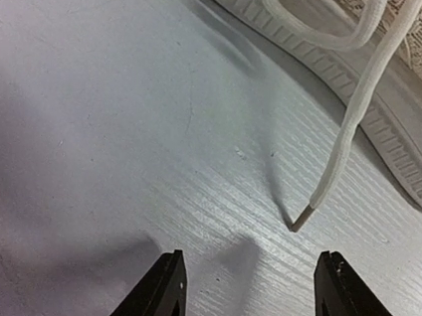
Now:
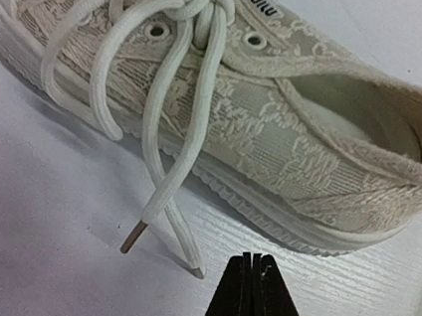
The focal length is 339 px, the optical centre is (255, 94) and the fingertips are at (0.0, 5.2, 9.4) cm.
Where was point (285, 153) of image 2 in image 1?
out of view
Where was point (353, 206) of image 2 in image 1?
out of view
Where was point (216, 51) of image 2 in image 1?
out of view
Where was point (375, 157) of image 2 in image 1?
out of view
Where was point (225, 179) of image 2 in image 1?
[402, 116]
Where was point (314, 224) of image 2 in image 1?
out of view
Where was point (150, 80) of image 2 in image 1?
[402, 1]
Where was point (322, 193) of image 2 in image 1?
out of view
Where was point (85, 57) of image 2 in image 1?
out of view
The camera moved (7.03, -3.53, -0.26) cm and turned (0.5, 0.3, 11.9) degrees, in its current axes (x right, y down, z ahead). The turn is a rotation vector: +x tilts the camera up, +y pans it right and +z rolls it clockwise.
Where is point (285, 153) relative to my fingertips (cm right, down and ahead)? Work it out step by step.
Match in image 1: out of view, so can't triangulate
Depth ≈ 9.9 cm
Right of the camera = (x - centre x) · depth / focal length = (285 - 255) · 9.9 / 339 = 0.9 cm
Down from the camera = (y - centre y) · depth / focal length = (153 - 94) · 9.9 / 339 = 1.7 cm
From the fingertips = (right, down, depth) - fingertips = (0.9, 1.7, 9.9) - (0.0, 5.2, 9.4) = (0.9, -3.5, 0.5) cm
Would closing now pinch that exact spot? no
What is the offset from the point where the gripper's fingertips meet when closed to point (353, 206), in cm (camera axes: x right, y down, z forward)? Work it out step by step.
Match in image 1: out of view, so can't triangulate
Depth ≈ 10.0 cm
Right of the camera ≈ 3.1 cm
Down from the camera ≈ 3.5 cm
From the fingertips = (right, down, depth) - fingertips = (3.1, 3.5, 10.0) - (0.0, 5.2, 9.4) = (3.1, -1.7, 0.6) cm
Would closing now pinch that exact spot? maybe
